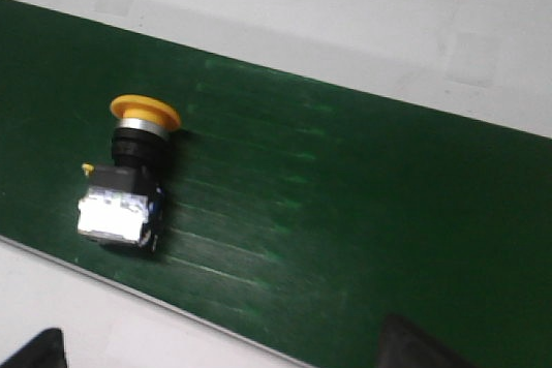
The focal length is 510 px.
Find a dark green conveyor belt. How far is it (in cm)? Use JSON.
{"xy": [332, 208], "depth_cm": 26.9}
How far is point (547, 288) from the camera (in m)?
0.241
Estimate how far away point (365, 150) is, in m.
0.276
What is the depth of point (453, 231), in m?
0.256
